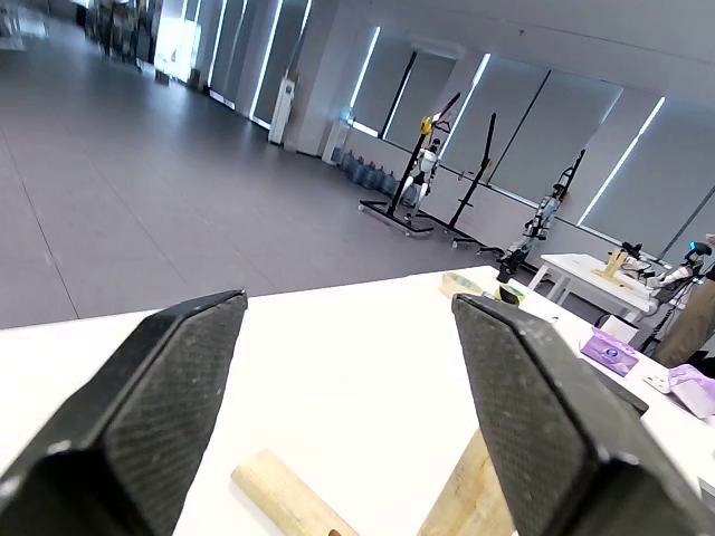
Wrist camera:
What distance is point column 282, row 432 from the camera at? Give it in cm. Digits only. 35.8
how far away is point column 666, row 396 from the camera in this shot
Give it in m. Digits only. 0.863
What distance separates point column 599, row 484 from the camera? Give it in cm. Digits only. 4.6
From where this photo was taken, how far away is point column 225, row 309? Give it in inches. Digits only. 3.4
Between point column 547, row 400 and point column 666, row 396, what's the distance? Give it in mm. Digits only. 1139
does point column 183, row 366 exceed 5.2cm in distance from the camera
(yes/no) Yes
